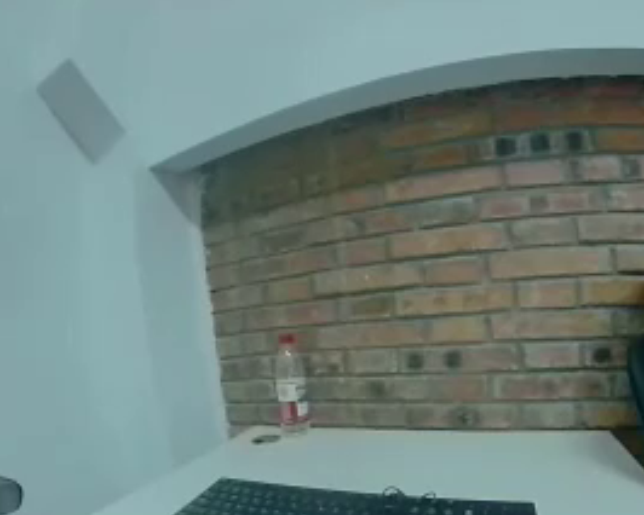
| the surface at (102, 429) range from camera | 69 centimetres |
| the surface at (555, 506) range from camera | 32 centimetres |
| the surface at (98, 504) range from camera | 61 centimetres |
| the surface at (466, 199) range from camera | 72 centimetres |
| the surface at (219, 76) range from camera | 77 centimetres |
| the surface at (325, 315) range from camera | 80 centimetres |
